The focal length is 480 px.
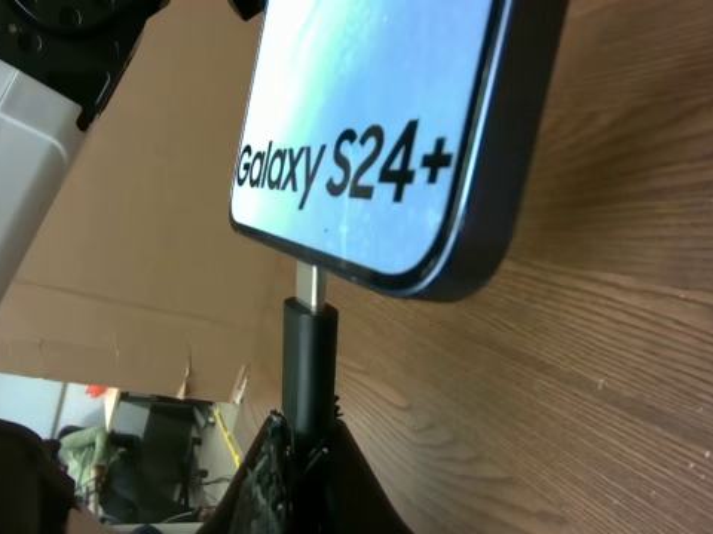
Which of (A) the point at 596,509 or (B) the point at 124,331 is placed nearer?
(A) the point at 596,509

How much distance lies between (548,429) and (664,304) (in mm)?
116

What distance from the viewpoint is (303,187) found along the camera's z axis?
73mm

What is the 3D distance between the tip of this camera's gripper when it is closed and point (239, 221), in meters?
0.047

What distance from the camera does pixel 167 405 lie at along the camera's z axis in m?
3.528

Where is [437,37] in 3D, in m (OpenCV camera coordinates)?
(0.009, -0.025, 0.052)

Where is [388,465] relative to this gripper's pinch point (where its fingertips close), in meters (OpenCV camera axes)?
(0.040, 0.168, 0.403)

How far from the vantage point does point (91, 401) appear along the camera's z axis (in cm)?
330.8

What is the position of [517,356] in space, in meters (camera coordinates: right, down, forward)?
(0.127, 0.071, 0.395)

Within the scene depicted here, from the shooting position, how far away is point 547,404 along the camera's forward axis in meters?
0.363

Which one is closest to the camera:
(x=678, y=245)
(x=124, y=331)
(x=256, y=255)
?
(x=678, y=245)

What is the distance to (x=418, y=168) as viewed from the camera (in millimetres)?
51

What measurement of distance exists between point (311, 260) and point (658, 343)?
311mm

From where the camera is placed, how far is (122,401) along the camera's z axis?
3378 mm

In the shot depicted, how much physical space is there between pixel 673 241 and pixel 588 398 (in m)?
0.115

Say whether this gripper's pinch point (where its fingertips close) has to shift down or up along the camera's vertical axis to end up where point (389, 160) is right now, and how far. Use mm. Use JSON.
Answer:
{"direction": "up", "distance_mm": 46}

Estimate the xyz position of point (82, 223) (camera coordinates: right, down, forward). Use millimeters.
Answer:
(-432, -69, 724)

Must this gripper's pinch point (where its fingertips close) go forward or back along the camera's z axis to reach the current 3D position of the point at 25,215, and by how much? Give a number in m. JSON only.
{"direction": "forward", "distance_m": 0.083}

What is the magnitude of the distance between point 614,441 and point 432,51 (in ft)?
1.096

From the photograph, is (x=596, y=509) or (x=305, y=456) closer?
(x=305, y=456)

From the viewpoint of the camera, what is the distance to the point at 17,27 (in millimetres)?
155

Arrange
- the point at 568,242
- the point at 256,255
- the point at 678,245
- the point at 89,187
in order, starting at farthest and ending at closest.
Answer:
the point at 256,255 → the point at 89,187 → the point at 568,242 → the point at 678,245

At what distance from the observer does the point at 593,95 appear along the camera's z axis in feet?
1.283

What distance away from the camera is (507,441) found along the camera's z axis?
384mm

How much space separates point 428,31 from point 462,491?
422 mm

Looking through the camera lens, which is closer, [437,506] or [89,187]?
[437,506]

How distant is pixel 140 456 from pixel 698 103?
374.9 centimetres
